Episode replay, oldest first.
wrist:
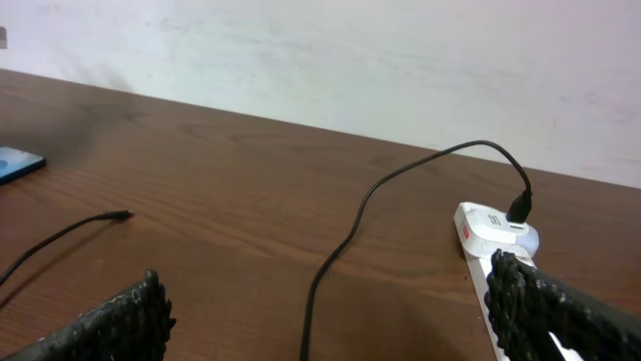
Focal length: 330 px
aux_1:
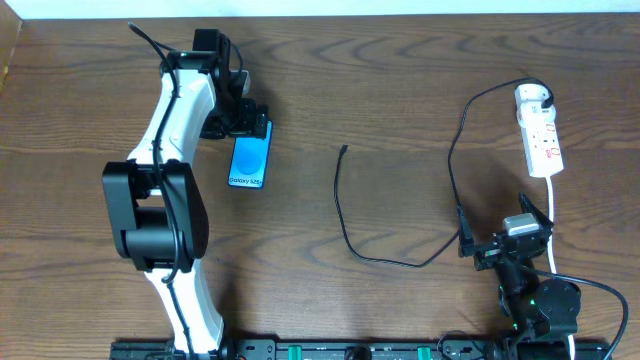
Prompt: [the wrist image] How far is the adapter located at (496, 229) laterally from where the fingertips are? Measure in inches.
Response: 6.8 to the right

